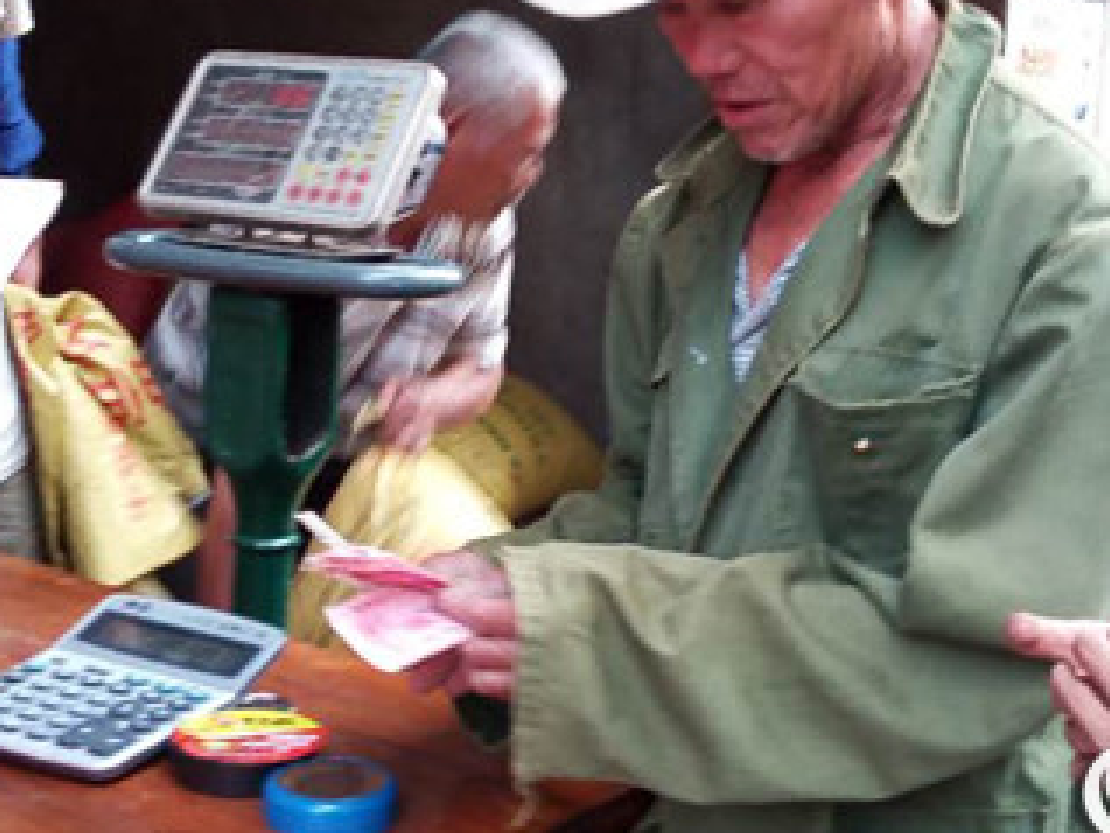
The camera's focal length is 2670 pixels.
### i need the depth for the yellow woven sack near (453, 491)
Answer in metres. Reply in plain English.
The range from the camera to the yellow woven sack near (453, 491) is 2.47 meters.

